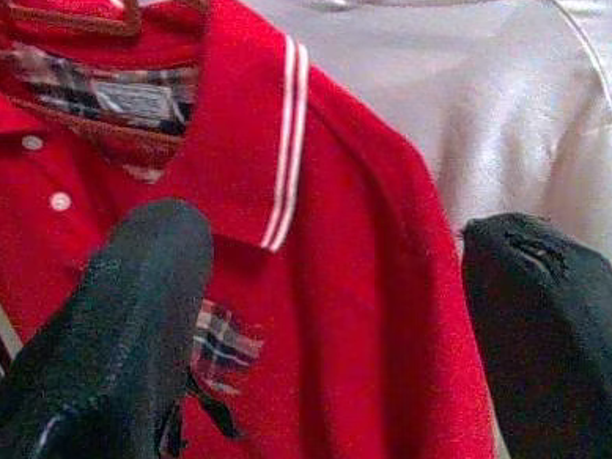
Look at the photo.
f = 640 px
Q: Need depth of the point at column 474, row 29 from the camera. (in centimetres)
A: ~34.3 centimetres
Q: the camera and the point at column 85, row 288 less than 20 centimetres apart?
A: Yes
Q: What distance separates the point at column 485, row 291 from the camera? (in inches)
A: ~3.7 inches
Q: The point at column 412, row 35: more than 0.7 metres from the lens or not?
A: No
